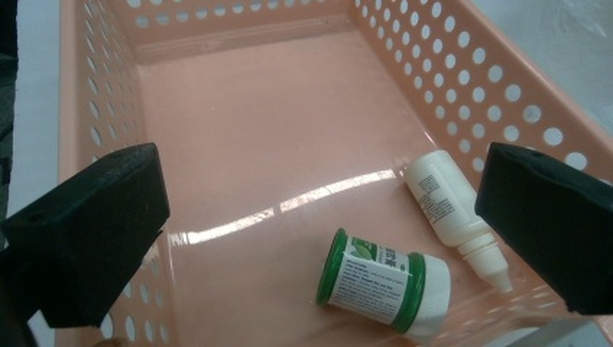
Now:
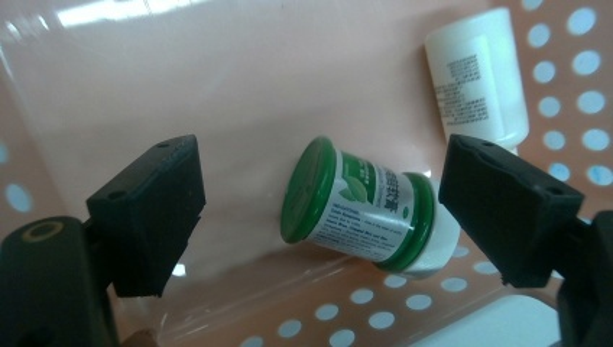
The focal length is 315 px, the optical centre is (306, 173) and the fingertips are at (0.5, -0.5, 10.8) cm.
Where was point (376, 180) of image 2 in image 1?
[377, 248]
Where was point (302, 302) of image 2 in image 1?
out of view
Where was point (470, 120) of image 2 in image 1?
[444, 215]
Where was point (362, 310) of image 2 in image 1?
out of view
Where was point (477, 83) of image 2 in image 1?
[439, 190]
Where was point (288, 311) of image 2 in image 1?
out of view
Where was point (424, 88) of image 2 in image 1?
[413, 208]
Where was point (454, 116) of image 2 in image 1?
[434, 215]
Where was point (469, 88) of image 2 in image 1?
[435, 195]
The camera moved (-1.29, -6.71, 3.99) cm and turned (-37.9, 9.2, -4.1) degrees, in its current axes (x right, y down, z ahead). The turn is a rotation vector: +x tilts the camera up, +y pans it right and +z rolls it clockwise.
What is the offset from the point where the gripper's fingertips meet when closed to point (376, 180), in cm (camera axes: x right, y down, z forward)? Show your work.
Match in image 1: (377, 248)
Lens distortion: small
With the camera's turn undone = (377, 248) rotated by (37.9, -9.2, 4.1) degrees = (329, 33)
Shift in y = 33 - 180 = -147 px
Pixels from centre = 33 - 173 = -140 px
Depth = (focal length * move down - pixels from centre * move ahead) / shift = (315 * (-6.71) - (-140) * 3.99) / (-147) = (-2113.65 - (-558.6)) / (-147) = -1555.05 / (-147) = 10.6 cm
Right of the camera = (x - centre x) * depth / focal length = (376 - 306) * 10.6 / 315 = 2.4 cm
Down from the camera = (y - centre y) * depth / focal length = (180 - 173) * 10.6 / 315 = 0.2 cm
From the fingertips = (right, down, depth) - fingertips = (2.4, 0.2, 10.6) - (0.5, -0.5, 10.8) = (1.9, 0.7, -0.2) cm
Is that point where the fingertips would close? yes
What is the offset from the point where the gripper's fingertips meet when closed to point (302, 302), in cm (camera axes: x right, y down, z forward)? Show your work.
Match in image 1: out of view, so can't triangulate
Estimated depth ≈ 12.8 cm
Right of the camera = (x - centre x) * depth / focal length = (302 - 306) * 12.8 / 315 = -0.2 cm
Down from the camera = (y - centre y) * depth / focal length = (302 - 173) * 12.8 / 315 = 5.2 cm
From the fingertips = (right, down, depth) - fingertips = (-0.2, 5.2, 12.8) - (0.5, -0.5, 10.8) = (-0.7, 5.7, 2.0) cm
Is that point where the fingertips would close? no
